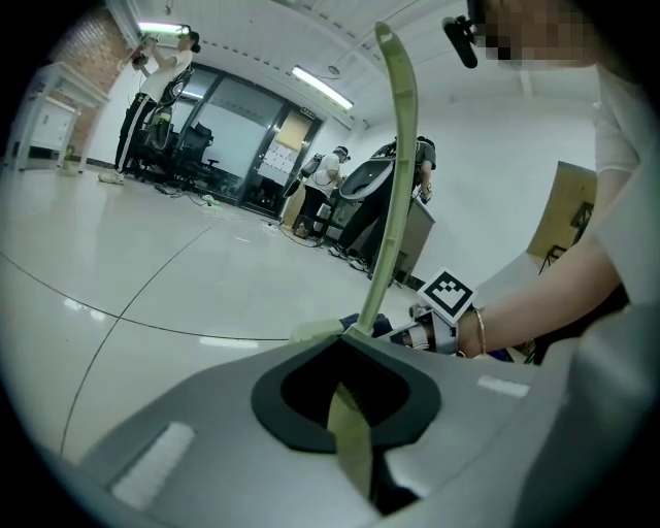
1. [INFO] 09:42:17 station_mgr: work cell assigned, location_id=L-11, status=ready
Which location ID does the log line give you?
Location L-11
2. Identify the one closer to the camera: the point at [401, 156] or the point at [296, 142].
The point at [401, 156].
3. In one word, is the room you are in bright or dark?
Bright
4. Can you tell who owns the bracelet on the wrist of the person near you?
No, I can't tell from the photo who owns the bracelet.
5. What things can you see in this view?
I can see several people, a white table, office chairs, glass doors, ceiling lights, a black-and-white square marker and a curved pale green piece.
